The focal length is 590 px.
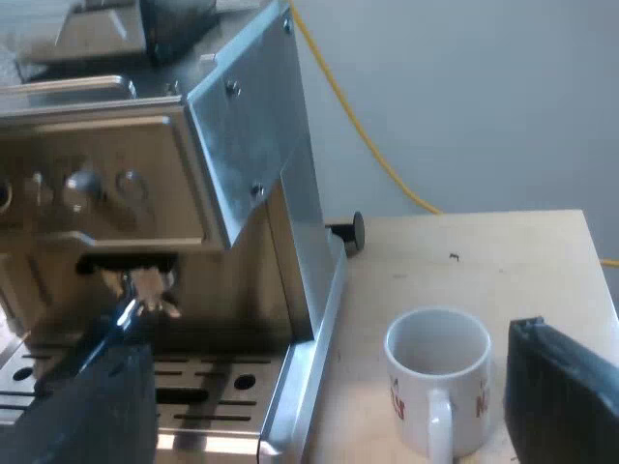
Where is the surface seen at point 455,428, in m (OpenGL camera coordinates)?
(0.106, -0.144, -0.460)

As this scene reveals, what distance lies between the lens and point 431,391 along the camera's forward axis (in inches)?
17.14

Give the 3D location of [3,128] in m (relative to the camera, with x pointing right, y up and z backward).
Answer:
(-0.182, 0.066, -0.344)

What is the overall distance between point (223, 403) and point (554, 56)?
957 mm

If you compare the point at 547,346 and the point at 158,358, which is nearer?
the point at 547,346

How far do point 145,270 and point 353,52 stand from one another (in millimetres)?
878

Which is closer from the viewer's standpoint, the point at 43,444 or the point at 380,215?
the point at 43,444

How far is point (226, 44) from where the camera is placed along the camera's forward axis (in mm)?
375

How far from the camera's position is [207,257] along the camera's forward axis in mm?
519

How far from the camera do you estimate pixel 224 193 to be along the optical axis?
0.361 m

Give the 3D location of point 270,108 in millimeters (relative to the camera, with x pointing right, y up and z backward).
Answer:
(-37, 103, -455)

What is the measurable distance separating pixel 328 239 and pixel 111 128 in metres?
0.361

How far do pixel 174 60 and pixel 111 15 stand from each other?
44 mm

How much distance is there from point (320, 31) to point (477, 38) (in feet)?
1.003

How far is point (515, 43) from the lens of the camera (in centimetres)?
113.1

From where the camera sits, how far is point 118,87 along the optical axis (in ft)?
1.082

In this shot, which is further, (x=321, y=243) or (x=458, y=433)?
(x=321, y=243)

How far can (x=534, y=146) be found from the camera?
1.235 meters

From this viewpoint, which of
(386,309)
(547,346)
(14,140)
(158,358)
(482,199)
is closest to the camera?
(547,346)

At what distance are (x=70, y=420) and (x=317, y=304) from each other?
1.619 ft

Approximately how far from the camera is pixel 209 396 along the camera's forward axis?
0.502 m

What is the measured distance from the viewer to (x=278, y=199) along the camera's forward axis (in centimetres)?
48.4

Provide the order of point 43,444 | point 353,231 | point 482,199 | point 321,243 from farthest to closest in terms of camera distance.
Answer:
point 482,199, point 353,231, point 321,243, point 43,444
